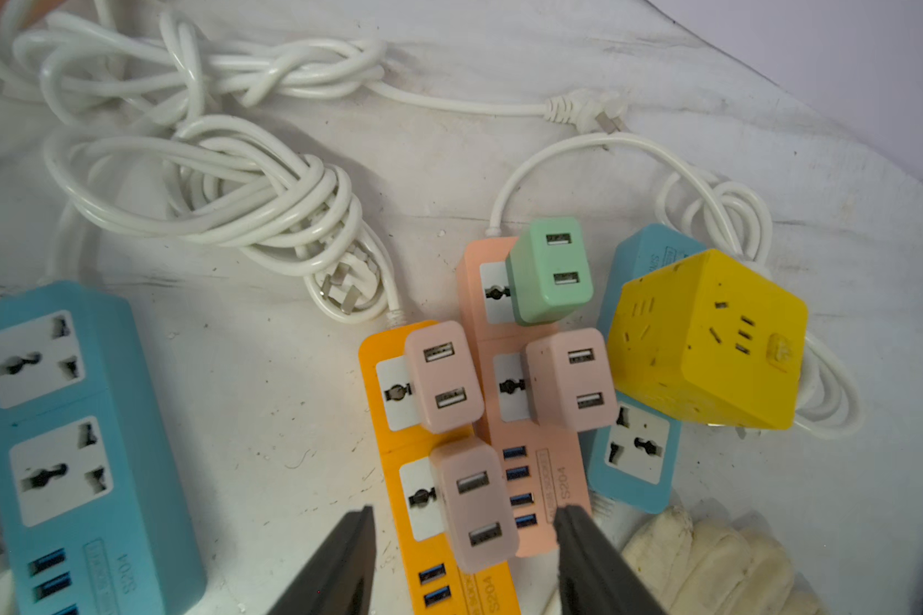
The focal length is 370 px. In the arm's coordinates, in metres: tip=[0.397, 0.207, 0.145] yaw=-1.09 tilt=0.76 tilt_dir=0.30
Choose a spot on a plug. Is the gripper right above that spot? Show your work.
Plug: at (465, 465)
Going straight down, the gripper lands at: (442, 495)
Offset right in the picture ≈ 0.009 m
Offset up in the picture ≈ 0.011 m
Picture right, in the arm's axes = (cos(yaw), sin(yaw)) = (cos(-1.09), sin(-1.09)) = (0.462, -0.887)
Picture up, in the arm's axes = (-sin(yaw), cos(yaw)) = (0.887, 0.462)
Move = offset right × picture right + offset up × picture up = 0.009 × (0.462, -0.887) + 0.011 × (0.887, 0.462) = (0.014, -0.003) m
Goal = tip + move = (0.397, 0.207) + (0.014, -0.003) = (0.411, 0.204) m
Length of the move = √(0.014² + (-0.003)²) = 0.014 m
Lined up (within 0.02 m)? 0.014 < 0.02, so yes
